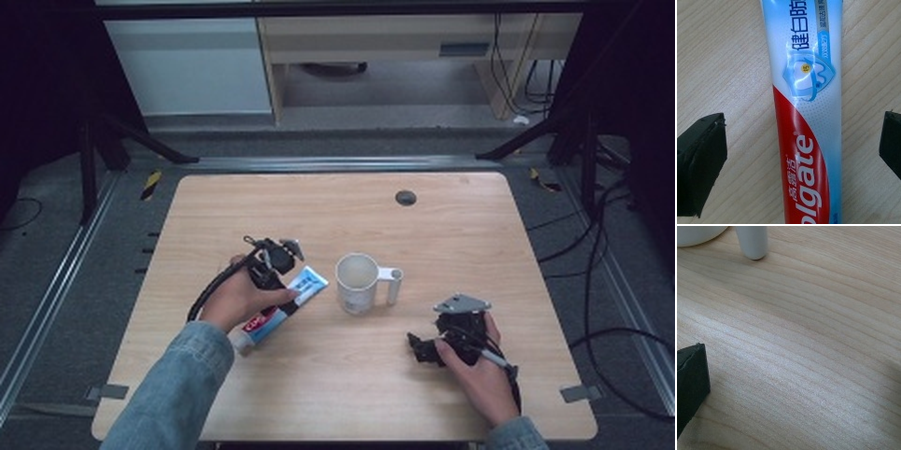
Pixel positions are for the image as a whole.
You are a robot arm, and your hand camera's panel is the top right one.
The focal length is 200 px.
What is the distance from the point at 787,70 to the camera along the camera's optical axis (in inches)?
4.78

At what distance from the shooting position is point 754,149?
0.502 ft

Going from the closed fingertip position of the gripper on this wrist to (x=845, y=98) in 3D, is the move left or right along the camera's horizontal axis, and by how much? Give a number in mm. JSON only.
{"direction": "right", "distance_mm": 34}

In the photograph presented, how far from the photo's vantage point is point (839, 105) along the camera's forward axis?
130mm

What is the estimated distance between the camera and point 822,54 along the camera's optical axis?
0.122 meters

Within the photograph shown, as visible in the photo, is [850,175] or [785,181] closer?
[785,181]

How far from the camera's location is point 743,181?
156mm

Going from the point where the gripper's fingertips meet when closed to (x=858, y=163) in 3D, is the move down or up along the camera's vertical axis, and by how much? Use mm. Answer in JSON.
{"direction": "down", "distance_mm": 30}

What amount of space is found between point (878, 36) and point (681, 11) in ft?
0.463

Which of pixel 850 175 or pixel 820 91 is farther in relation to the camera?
pixel 850 175

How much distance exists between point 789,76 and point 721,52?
60 millimetres

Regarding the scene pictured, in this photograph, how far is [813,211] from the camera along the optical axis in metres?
0.120

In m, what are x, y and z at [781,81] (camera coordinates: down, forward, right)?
(-0.018, 0.122, -0.005)

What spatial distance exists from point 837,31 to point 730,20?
2.98 inches

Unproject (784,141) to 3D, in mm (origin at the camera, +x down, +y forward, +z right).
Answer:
(18, 123, -3)

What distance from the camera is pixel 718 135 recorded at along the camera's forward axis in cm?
8.8

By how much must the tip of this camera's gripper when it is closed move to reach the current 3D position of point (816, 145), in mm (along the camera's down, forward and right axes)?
(12, 6, 10)

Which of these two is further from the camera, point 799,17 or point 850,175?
point 850,175

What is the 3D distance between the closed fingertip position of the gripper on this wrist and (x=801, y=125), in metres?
0.006

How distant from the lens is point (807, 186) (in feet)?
0.392

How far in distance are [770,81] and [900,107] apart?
0.305 ft

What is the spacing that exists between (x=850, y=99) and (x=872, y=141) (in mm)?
34

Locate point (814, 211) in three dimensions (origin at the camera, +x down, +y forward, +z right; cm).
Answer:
(5.9, 11.9, 1.5)

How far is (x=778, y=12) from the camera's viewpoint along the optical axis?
123 millimetres
